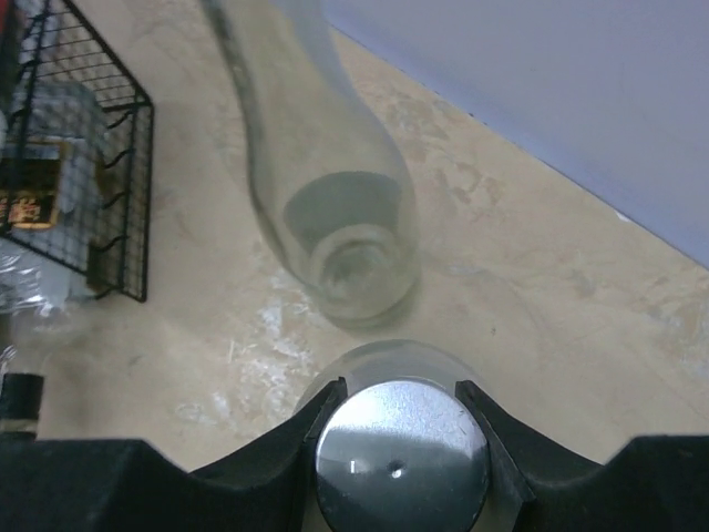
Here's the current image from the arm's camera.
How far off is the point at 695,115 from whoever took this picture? 27 cm.
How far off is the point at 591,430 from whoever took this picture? 31 cm.
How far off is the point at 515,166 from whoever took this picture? 39 cm.
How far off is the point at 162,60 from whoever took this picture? 49 cm.
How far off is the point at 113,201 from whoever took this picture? 41 cm.
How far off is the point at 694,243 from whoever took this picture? 34 cm.
